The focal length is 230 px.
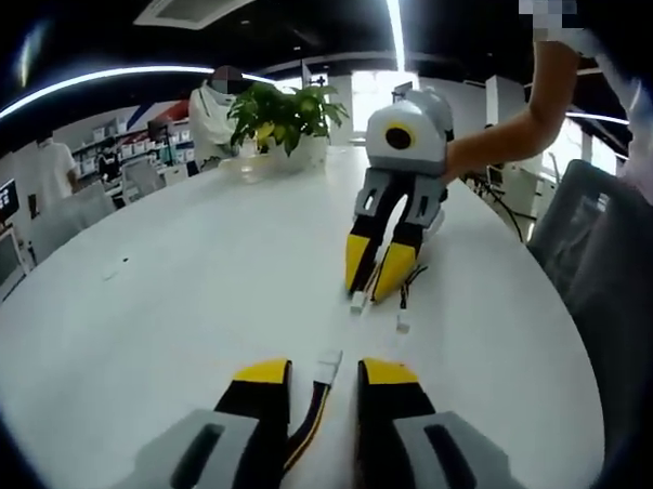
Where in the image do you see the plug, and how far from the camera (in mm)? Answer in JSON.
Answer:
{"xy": [329, 364], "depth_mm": 127}

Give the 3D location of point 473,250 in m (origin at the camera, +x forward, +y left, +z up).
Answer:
(0.246, -0.186, -0.006)

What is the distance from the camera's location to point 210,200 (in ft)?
1.651

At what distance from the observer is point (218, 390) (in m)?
0.108

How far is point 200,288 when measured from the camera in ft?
0.660

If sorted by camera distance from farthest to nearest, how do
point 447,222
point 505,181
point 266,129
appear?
point 505,181, point 266,129, point 447,222

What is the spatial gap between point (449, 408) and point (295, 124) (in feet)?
2.306

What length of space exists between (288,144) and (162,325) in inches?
22.31

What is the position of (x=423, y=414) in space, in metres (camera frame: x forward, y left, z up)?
(0.058, -0.034, -0.060)

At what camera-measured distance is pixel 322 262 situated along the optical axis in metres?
0.237

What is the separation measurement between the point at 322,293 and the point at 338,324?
1.52 inches

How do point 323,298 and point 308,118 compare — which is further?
point 308,118

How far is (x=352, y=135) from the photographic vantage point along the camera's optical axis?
5204 millimetres

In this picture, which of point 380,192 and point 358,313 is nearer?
point 358,313

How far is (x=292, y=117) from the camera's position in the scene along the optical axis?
1.970 ft

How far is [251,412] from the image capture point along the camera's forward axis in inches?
2.40

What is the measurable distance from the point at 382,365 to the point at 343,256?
0.505 ft

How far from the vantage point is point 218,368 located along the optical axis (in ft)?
0.403
